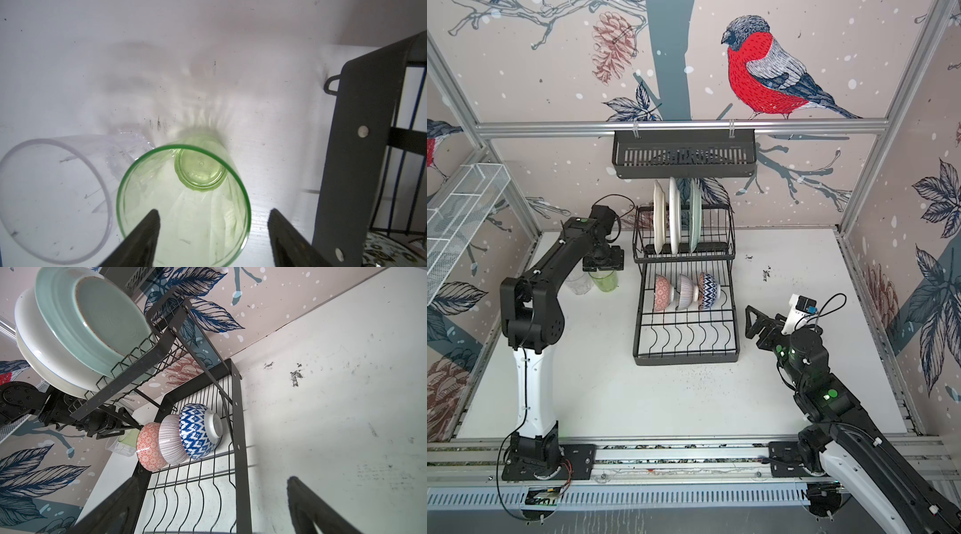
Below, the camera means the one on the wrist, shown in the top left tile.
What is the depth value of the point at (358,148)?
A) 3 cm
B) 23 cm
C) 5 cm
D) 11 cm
D
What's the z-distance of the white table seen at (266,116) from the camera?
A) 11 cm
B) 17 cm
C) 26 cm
B
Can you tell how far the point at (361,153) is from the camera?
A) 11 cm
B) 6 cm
A
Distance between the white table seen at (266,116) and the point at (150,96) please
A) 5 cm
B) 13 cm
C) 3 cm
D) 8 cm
B
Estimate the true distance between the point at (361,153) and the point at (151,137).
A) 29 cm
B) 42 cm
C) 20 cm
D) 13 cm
C
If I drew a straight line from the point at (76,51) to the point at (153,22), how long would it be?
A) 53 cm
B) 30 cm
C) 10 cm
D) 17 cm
C
